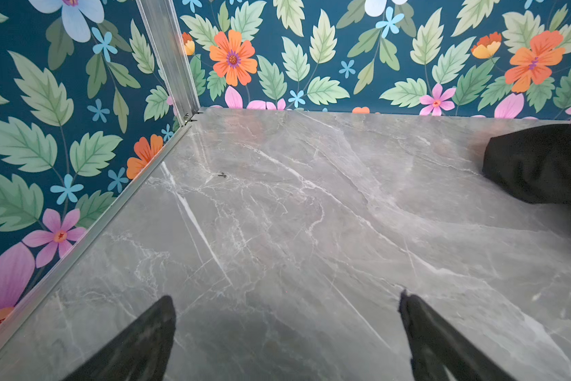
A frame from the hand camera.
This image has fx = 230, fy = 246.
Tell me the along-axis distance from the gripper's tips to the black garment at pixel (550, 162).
141 mm.
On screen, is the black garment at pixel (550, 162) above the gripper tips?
Yes.
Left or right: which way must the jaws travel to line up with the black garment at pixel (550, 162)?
Right.
